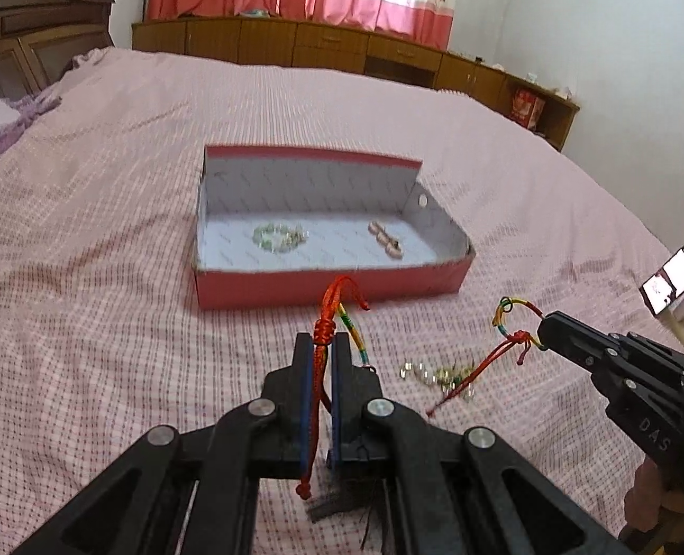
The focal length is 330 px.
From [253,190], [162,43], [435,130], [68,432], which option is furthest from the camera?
[162,43]

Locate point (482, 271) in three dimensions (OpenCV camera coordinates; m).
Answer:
(0.176, -0.006, 0.379)

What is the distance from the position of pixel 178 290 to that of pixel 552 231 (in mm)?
585

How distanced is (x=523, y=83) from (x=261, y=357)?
250.0 centimetres

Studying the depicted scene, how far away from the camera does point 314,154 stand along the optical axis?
0.356m

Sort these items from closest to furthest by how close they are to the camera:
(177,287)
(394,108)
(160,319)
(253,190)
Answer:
(160,319) → (177,287) → (253,190) → (394,108)

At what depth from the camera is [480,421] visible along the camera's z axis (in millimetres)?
223

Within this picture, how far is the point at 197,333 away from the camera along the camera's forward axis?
9.16 inches

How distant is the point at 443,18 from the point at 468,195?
248.9 centimetres

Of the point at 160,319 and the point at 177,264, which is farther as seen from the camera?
the point at 177,264

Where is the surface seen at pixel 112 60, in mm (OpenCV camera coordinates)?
(-807, -774, 744)

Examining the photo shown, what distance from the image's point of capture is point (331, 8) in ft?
6.068

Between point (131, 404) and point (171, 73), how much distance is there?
1052mm

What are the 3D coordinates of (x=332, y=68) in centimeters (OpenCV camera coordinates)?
(-4.6, -145.2, 192.6)

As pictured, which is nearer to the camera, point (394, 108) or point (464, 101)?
point (394, 108)

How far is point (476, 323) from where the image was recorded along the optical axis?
31.1 cm

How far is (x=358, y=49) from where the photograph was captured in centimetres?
187.6

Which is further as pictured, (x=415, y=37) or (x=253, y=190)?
(x=415, y=37)

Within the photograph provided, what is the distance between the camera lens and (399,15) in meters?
1.995

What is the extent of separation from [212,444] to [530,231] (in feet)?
1.818

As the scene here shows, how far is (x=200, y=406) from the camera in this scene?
0.191 m

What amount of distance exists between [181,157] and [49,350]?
1.191 ft

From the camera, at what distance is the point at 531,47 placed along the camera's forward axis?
1857 millimetres
